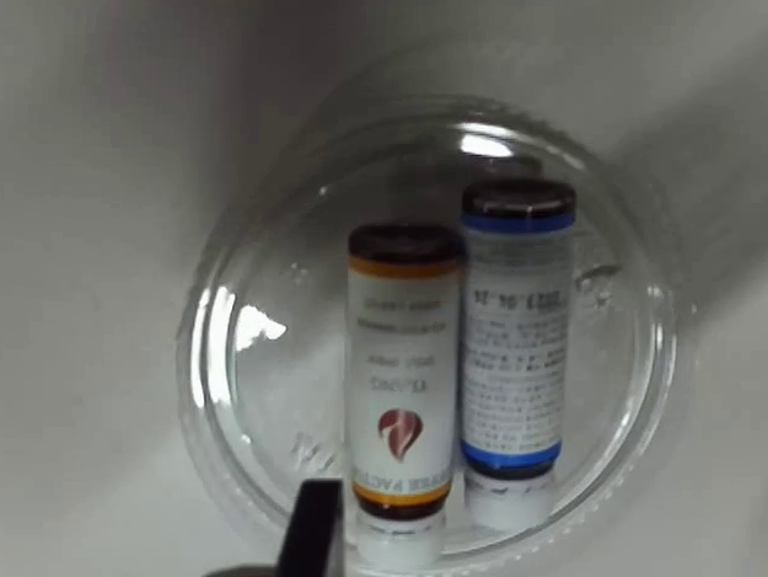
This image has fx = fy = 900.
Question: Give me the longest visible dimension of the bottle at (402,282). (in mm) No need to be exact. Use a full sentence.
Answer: At full length, the bottle at (402,282) measures close to 81 mm.

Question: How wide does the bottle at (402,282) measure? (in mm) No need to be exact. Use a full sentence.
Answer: Measured across, the bottle at (402,282) comes to 24 mm.

